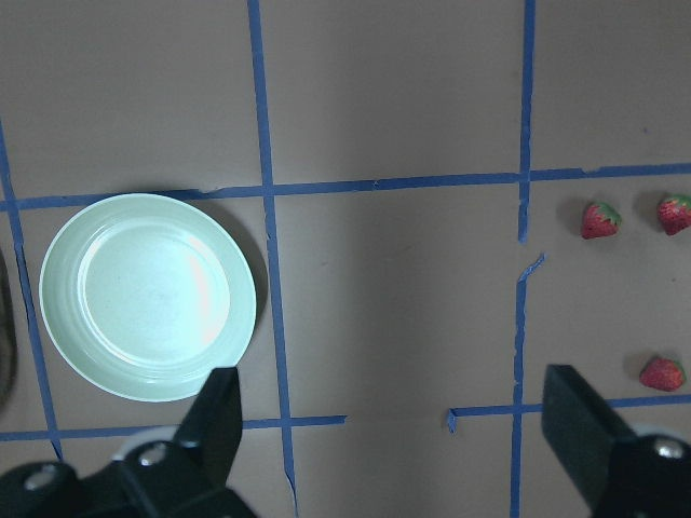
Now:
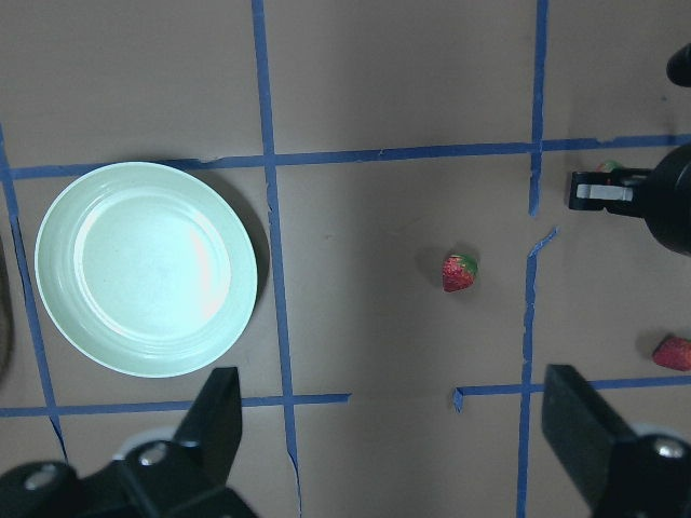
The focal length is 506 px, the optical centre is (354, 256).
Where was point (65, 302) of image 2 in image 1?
[68, 329]
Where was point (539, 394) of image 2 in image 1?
[530, 414]
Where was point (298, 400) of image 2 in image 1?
[295, 423]
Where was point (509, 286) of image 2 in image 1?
[499, 310]
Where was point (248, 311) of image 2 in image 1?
[247, 336]
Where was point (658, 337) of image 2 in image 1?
[644, 358]
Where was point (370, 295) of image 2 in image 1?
[366, 319]
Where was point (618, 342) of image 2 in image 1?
[606, 363]
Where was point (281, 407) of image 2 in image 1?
[279, 429]
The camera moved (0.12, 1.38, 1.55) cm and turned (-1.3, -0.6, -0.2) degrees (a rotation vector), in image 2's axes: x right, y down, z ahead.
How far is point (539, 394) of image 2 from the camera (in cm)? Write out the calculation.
In image 1: (530, 414)
Lens distortion: small
With the camera's turn undone = (530, 414) rotated by (1.3, 0.6, 0.2) degrees = (534, 403)
Parallax in y = 403 - 394 = 9 px, too small to triangulate
Depth by eye ≈ 50.7 cm
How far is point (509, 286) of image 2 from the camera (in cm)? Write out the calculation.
In image 1: (499, 310)
Lens distortion: small
With the camera's turn undone = (499, 310) rotated by (1.3, 0.6, 0.2) degrees = (504, 299)
Parallax in y = 299 - 286 = 13 px
Pixels from centre = 299 - 256 = 43 px
Depth = (focal length × move down - pixels from centre × move ahead) / parallax = (506 × 1.38 - 43 × 1.55) / 13 = (698.28 - 66.65) / 13 = 631.63 / 13 = 48.6 cm
